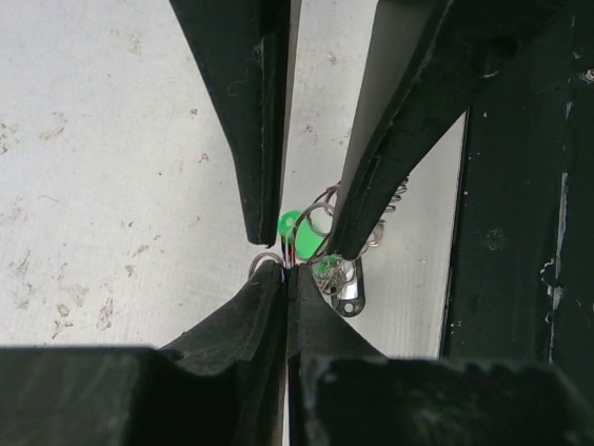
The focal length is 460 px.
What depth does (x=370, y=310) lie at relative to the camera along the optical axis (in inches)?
11.72

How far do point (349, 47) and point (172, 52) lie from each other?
13.5 centimetres

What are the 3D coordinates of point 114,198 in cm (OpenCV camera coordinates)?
(-13.3, -1.8, 33.3)

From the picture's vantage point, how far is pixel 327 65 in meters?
0.332

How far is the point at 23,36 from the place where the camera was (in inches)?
14.53

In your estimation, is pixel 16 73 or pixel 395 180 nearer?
pixel 395 180

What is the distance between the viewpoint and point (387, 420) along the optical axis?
3.0 cm

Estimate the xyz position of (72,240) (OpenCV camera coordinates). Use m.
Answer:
(-0.163, 0.013, 0.331)

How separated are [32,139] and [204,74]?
0.321 metres

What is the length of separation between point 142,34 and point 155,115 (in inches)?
2.78

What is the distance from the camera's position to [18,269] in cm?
33.2

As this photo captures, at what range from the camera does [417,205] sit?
30.7 centimetres

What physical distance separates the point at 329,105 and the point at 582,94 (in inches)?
6.84

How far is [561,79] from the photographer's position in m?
0.309

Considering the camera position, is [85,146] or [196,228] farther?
[85,146]

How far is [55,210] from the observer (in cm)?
33.7

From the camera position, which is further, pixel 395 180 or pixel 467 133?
pixel 467 133

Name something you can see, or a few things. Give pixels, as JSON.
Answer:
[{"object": "keyring", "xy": [314, 214]}]
